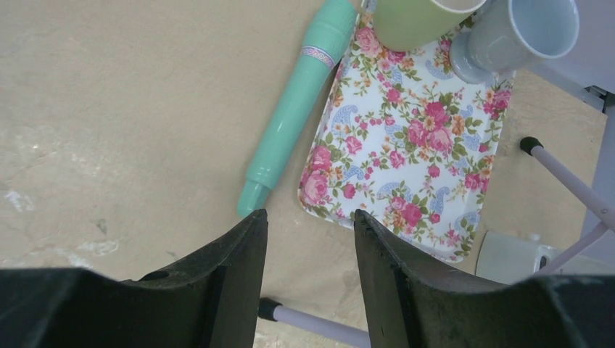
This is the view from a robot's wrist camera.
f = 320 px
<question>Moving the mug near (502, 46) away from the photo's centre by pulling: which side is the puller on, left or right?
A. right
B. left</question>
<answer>A.</answer>
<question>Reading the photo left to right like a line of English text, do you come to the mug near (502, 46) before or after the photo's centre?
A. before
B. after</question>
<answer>B.</answer>
